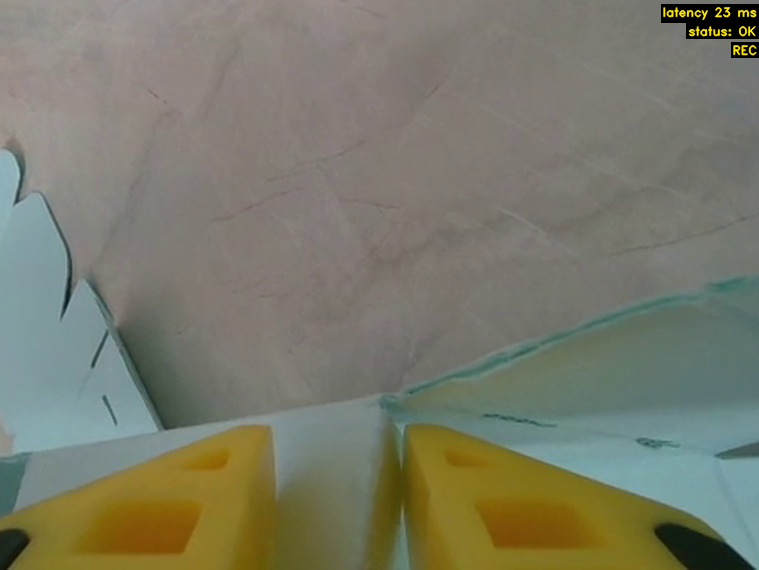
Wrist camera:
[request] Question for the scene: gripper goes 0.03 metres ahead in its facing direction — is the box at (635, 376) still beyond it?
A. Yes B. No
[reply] A
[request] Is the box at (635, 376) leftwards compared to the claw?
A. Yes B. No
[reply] B
